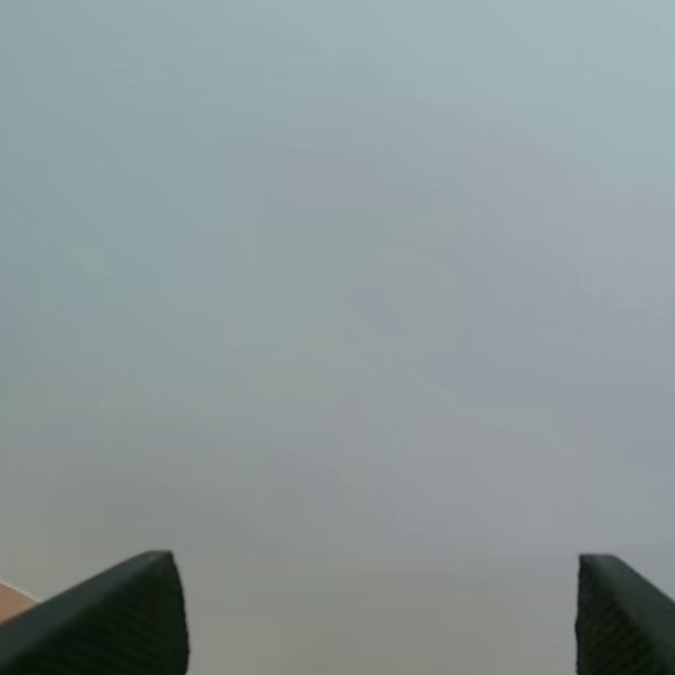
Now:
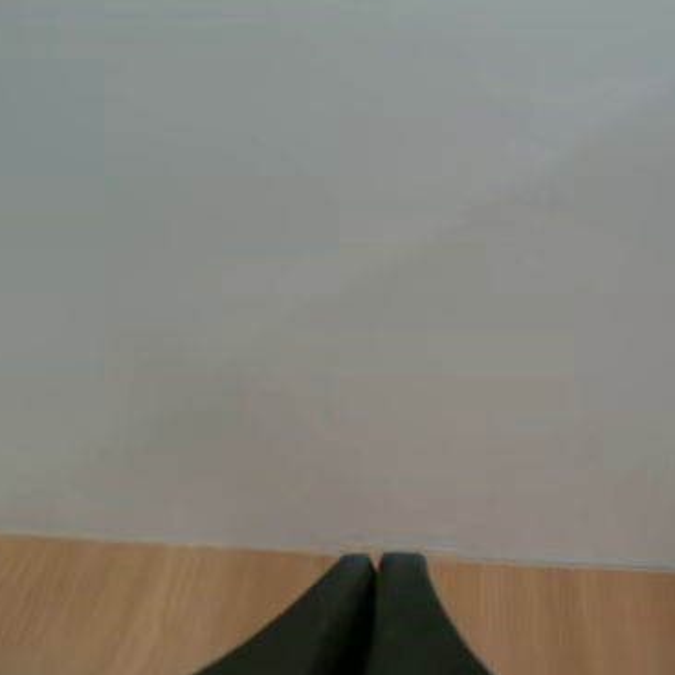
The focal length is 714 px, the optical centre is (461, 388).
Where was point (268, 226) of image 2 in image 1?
[408, 499]
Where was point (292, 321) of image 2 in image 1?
[396, 569]
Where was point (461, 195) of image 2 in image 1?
[571, 536]
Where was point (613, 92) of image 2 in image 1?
out of view
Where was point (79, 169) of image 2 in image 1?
[284, 409]
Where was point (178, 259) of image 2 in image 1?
[327, 493]
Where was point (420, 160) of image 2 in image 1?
[548, 501]
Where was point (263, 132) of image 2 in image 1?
[434, 438]
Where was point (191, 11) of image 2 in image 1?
[417, 348]
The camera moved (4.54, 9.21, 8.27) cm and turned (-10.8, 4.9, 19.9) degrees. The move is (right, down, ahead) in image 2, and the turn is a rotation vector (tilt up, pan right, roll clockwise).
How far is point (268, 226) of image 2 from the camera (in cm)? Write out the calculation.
Match in image 1: (408, 499)
Lens distortion: small
Without the rotation = (408, 499) rotated by (10.8, -4.9, -19.9) degrees = (366, 388)
Disparity in y = 388 - 226 = 162 px
Pixels from centre = 388 - 388 = 0 px
Depth = (focal length × move down - pixels from centre × move ahead) / disparity = (714 × 9.21 - 0 × 8.27) / 162 = (6575.94 - 0) / 162 = 6575.94 / 162 = 40.6 cm
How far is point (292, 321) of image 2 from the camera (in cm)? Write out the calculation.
Match in image 1: (396, 569)
Lens distortion: small
Without the rotation = (396, 569) rotated by (10.8, -4.9, -19.9) degrees = (379, 455)
Disparity in y = 455 - 321 = 134 px
Pixels from centre = 455 - 388 = 67 px
Depth = (focal length × move down - pixels from centre × move ahead) / disparity = (714 × 9.21 - 67 × 8.27) / 134 = (6575.94 - 554.09) / 134 = 6021.85 / 134 = 44.9 cm
